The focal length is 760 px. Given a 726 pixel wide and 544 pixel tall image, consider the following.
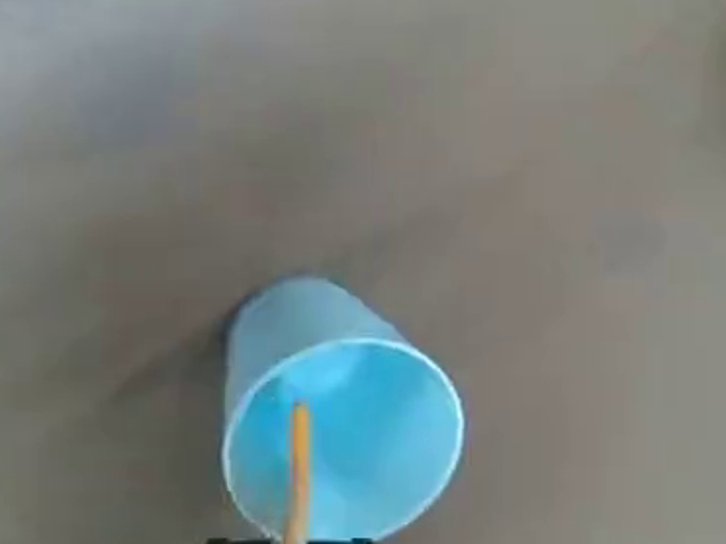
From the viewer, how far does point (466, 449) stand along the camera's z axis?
34.6 centimetres

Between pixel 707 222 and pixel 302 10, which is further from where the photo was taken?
pixel 707 222

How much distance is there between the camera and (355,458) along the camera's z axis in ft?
0.902

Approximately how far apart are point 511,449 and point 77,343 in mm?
201

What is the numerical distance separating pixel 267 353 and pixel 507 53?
0.157 meters

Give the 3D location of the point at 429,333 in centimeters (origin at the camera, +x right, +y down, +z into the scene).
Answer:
(2.8, 2.7, 32.4)

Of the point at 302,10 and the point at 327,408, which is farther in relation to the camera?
the point at 327,408

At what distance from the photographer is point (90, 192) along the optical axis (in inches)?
10.56

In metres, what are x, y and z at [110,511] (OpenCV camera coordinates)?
(-0.104, 0.099, 0.299)

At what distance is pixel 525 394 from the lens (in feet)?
1.141

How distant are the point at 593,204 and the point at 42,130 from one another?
22.2 centimetres

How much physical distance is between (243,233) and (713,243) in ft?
0.720

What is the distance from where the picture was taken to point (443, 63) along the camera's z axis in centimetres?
29.7

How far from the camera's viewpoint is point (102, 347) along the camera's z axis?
0.927ft

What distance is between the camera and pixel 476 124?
1.008 feet

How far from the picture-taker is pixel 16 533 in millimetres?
290

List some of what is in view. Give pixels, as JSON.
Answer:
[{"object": "brush", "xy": [296, 484]}]
